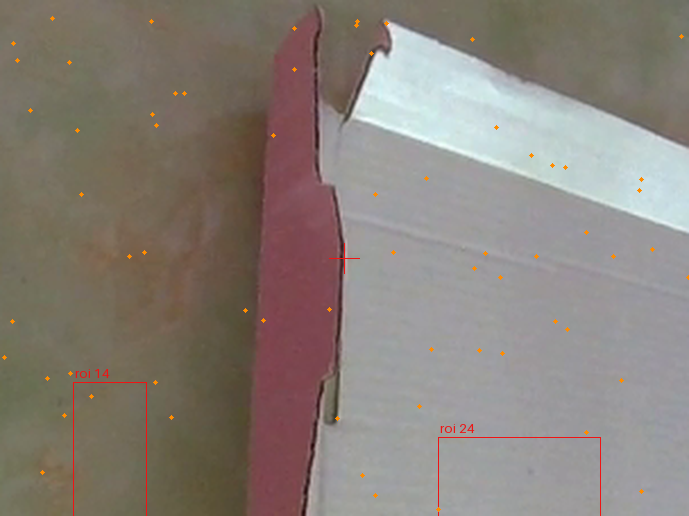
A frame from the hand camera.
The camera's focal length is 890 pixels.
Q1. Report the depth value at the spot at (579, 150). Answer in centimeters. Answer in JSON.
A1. {"estimate_cm": 27.5}

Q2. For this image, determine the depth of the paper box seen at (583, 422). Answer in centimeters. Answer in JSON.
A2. {"estimate_cm": 25.9}

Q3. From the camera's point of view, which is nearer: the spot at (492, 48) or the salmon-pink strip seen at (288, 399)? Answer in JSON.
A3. {"estimate": "salmon-pink strip seen at (288, 399)"}

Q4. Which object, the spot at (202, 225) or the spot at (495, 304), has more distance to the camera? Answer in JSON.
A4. {"estimate": "spot at (495, 304)"}

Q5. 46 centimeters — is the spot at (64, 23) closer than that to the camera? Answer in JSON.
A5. {"estimate": true}

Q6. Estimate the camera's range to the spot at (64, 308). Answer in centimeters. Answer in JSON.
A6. {"estimate_cm": 19.2}

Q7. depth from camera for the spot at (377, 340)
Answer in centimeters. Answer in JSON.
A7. {"estimate_cm": 23.0}

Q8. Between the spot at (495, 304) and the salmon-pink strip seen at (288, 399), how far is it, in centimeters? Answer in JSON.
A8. {"estimate_cm": 9.4}

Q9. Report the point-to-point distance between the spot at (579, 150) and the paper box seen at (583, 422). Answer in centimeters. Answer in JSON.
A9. {"estimate_cm": 8.3}

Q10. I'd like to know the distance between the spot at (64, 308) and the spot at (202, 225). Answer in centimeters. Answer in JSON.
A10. {"estimate_cm": 3.9}

